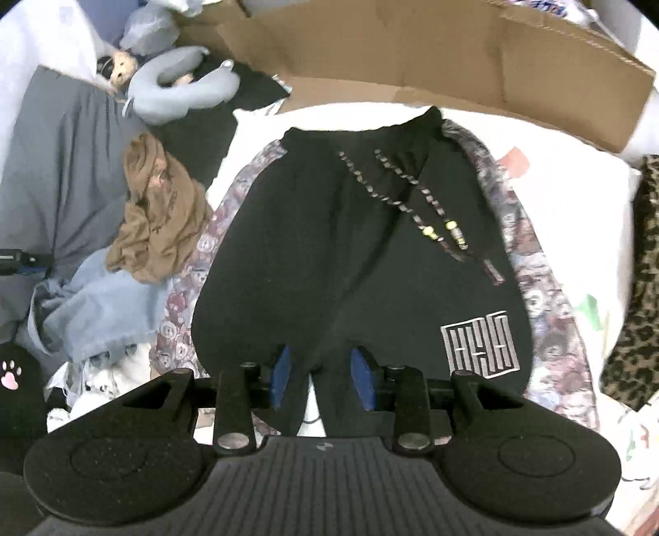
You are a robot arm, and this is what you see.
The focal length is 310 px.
I'm wondering how far the bear-print fabric at [547, 322] is from the neck pillow at [181, 90]. (Unit: metres) Leave out the unit.
0.767

How far do you reckon the logo at [479, 344] is from the black shorts at [329, 247], in metres? Leave out the unit.
0.237

Check if the drawstring at [428, 231] is closer to camera than the neck pillow at [181, 90]. Reply YES or NO.
YES

Out of the brown garment at [161, 219] and the white pillow at [576, 197], which is closer in?
white pillow

How do the logo at [479, 344] and the denim at [102, 304] compare, which is closer to the camera?
logo

Compare the depth of the black shorts at [329, 247] and point [314, 90]. Which is farther?
point [314, 90]

How far does the camera sit from point [118, 271], in metres? Leave out the unit.
0.527

Need to know the nearer one: point [244, 203] or the bear-print fabric at [547, 322].
bear-print fabric at [547, 322]

